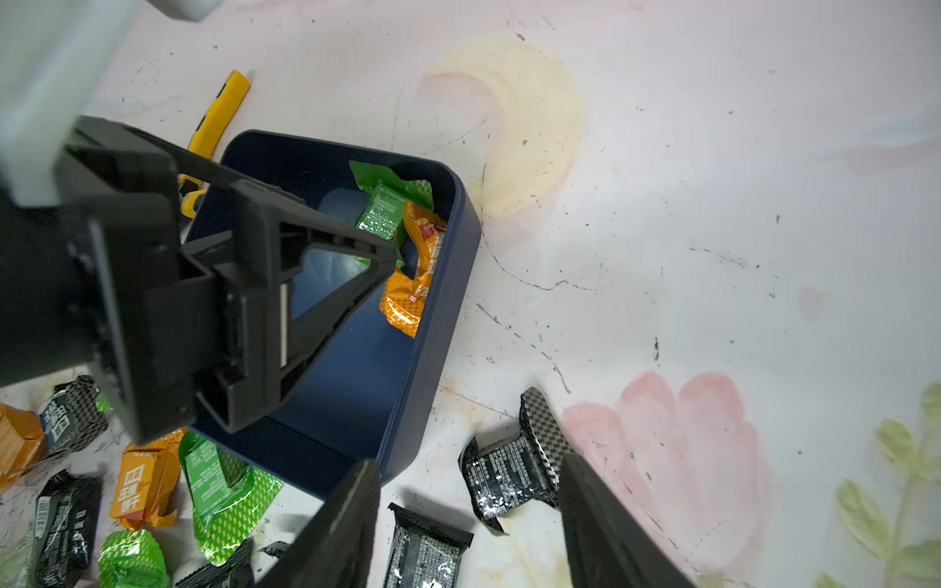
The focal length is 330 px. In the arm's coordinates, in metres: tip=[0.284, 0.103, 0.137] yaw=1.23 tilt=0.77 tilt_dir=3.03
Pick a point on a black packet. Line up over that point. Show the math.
Black packet: at (508, 474)
Where the gripper would land: (509, 429)
Gap right in the picture: about 0.001 m
Gap up in the picture: about -0.022 m
Picture right, in the arm's axes = (cos(yaw), sin(yaw)) = (cos(1.23), sin(1.23)) = (0.334, 0.942)
Picture up, in the arm's axes = (-sin(yaw), cos(yaw)) = (-0.942, 0.334)
Move = gap right * picture right + gap up * picture up = 0.001 * (0.334, 0.942) + (-0.022) * (-0.942, 0.334) = (0.021, -0.006) m
Goal = tip + move = (0.284, 0.103) + (0.021, -0.006) = (0.305, 0.097) m
Distance to move = sqrt(0.021^2 + (-0.006)^2) = 0.022 m
Lined up before moving (within 0.02 m)? 0.022 >= 0.02, so no
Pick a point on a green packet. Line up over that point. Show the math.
Green packet: at (387, 203)
Where the gripper would land: (509, 429)
Gap right in the picture: about -0.081 m
Gap up in the picture: about 0.144 m
Picture right, in the arm's axes = (cos(yaw), sin(yaw)) = (cos(1.23), sin(1.23)) = (0.334, 0.942)
Picture up, in the arm's axes = (-sin(yaw), cos(yaw)) = (-0.942, 0.334)
Move = gap right * picture right + gap up * picture up = -0.081 * (0.334, 0.942) + 0.144 * (-0.942, 0.334) = (-0.163, -0.028) m
Goal = tip + move = (0.284, 0.103) + (-0.163, -0.028) = (0.121, 0.075) m
Distance to move = sqrt((-0.163)^2 + (-0.028)^2) = 0.165 m
Lined up before moving (within 0.02 m)? 0.165 >= 0.02, so no
